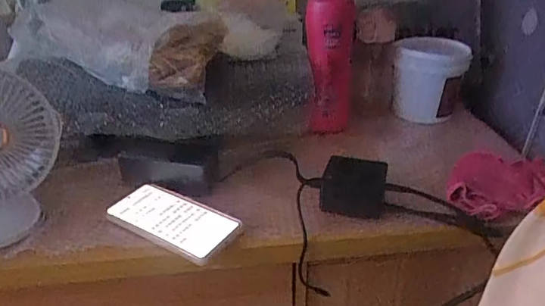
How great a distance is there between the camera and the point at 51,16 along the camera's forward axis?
692mm

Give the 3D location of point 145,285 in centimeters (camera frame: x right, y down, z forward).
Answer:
(-15.5, 16.3, 58.7)

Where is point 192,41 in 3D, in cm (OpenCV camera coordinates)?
(-10.8, -15.1, 64.8)

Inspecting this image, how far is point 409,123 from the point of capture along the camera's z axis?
76.3 cm

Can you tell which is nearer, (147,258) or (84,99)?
(147,258)

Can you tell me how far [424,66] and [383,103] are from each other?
4.69 inches

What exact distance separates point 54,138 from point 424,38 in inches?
23.35

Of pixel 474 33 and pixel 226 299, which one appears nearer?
pixel 226 299

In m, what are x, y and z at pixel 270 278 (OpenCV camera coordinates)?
(-0.002, 0.164, 0.627)

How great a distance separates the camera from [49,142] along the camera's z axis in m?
0.542

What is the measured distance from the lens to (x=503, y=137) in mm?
715

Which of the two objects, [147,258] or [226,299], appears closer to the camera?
[147,258]

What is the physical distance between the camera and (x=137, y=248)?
0.552 metres

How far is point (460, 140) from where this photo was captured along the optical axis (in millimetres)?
752

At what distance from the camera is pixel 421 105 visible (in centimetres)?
75.7

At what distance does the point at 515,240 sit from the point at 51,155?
1.576 feet

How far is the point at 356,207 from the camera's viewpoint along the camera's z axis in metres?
0.613

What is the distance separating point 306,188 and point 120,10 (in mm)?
395

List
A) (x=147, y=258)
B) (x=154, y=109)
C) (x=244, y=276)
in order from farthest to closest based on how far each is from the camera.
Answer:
(x=154, y=109)
(x=244, y=276)
(x=147, y=258)

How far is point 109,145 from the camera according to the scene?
66.9 centimetres

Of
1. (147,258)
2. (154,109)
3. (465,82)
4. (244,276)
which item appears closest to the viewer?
(147,258)

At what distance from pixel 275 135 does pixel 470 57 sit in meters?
0.337

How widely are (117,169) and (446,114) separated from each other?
0.530m
